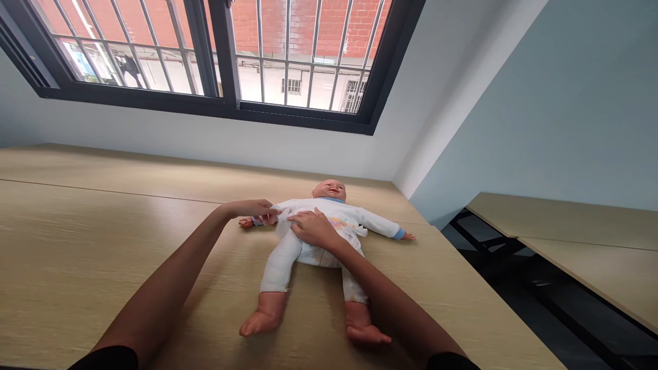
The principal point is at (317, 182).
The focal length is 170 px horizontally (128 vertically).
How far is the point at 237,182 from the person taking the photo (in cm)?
65.7

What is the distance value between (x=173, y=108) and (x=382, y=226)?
3.101ft

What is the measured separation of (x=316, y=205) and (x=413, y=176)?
497 mm

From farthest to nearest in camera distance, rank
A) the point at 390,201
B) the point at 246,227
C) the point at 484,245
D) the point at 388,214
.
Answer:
the point at 484,245 > the point at 390,201 > the point at 388,214 > the point at 246,227

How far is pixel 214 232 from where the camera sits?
300mm

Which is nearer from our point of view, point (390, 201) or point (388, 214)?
point (388, 214)

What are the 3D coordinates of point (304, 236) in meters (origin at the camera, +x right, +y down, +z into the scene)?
(-0.027, 0.144, 0.340)

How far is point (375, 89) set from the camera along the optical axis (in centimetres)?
65.2

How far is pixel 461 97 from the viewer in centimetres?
53.3

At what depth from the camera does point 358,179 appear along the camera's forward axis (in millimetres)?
913

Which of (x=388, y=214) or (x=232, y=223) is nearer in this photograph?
(x=232, y=223)

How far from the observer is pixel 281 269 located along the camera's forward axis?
0.300 meters

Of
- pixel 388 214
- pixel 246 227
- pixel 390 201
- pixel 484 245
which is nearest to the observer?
pixel 246 227

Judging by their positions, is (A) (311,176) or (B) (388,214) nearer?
(B) (388,214)

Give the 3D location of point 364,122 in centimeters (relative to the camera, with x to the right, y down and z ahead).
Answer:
(20.5, -35.0, 73.0)

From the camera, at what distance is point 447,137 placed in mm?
570

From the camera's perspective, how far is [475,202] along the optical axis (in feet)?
2.353

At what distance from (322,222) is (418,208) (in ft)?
1.958

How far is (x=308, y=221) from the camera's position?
0.356 meters

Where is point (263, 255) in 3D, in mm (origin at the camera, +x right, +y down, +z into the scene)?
(-122, 220, 383)

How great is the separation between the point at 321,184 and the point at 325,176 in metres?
0.285

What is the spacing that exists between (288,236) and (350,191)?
18.56 inches

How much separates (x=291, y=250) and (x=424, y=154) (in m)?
0.678
